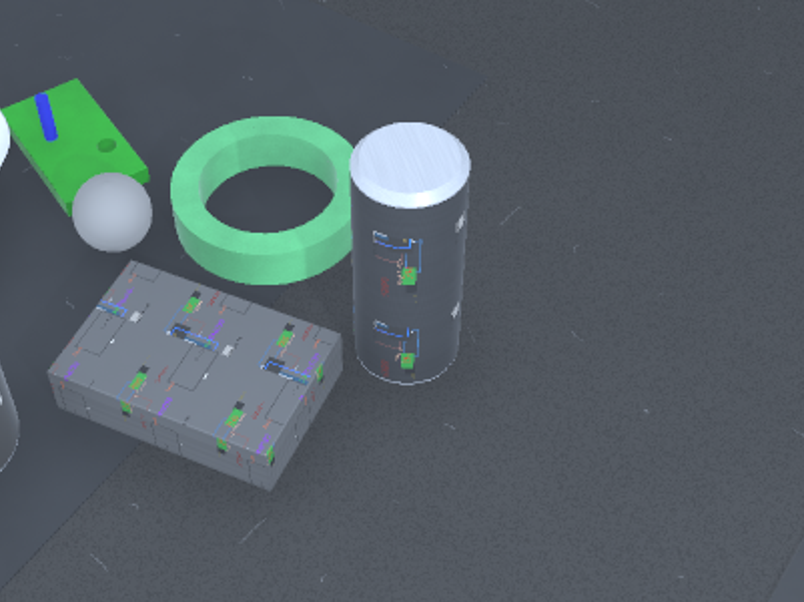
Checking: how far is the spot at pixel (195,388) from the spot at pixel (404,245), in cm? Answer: 12.5
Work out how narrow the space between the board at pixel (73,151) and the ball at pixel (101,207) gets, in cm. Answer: 1.2
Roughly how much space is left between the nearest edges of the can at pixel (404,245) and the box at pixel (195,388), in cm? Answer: 1.0
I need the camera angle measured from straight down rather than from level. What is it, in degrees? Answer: 41
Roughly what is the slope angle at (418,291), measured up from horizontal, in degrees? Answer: 90
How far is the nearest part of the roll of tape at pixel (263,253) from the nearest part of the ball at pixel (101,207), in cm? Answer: 1.1
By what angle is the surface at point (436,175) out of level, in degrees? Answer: 1
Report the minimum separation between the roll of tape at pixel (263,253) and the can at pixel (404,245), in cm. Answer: 4.1
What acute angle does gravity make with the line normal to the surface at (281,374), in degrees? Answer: 0
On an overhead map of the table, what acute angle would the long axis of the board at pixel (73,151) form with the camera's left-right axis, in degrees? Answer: 56
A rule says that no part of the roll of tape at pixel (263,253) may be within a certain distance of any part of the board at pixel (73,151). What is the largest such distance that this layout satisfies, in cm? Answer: 2.2
